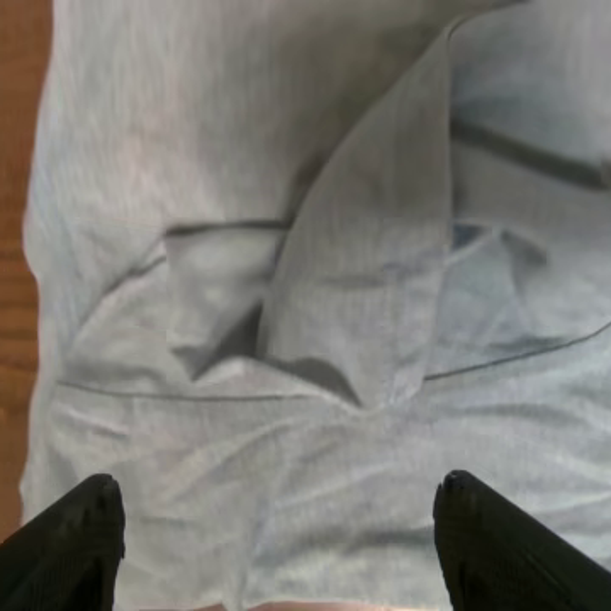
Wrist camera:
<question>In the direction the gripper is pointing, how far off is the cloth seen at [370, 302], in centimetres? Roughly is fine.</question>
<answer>10 cm</answer>
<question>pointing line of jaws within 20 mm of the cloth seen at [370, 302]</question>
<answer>No</answer>
